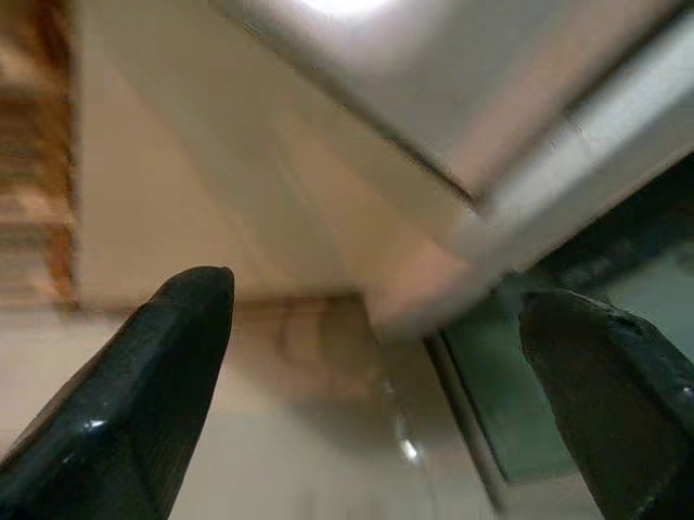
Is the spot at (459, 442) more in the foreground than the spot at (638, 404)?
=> No.
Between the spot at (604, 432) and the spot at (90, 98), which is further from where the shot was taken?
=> The spot at (90, 98).
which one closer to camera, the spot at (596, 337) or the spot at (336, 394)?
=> The spot at (596, 337).
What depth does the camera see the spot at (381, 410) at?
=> 86.4 centimeters.
